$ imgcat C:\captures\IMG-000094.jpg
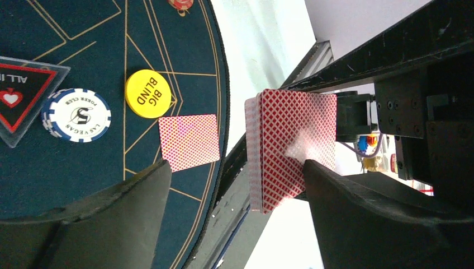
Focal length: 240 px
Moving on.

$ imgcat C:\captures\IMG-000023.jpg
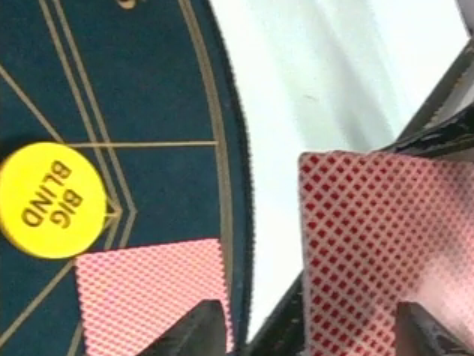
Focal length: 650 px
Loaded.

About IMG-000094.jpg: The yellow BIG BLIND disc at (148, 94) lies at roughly 9.8 inches from the camera.
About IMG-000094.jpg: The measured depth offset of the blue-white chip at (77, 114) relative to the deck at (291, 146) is 1.5 inches.
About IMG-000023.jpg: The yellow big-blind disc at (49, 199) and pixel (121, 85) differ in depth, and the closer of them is the yellow big-blind disc at (49, 199).
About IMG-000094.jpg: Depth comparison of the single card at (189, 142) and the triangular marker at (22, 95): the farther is the single card.
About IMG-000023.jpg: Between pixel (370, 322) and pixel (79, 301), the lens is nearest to pixel (370, 322).
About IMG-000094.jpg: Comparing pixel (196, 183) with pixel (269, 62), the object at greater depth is pixel (269, 62).
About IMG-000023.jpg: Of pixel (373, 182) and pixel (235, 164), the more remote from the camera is pixel (235, 164).
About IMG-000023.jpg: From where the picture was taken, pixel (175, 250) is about 13.3 inches away.
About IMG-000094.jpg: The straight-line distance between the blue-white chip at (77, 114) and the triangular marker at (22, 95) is 1.5 inches.
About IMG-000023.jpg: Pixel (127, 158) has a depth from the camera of 12.9 inches.
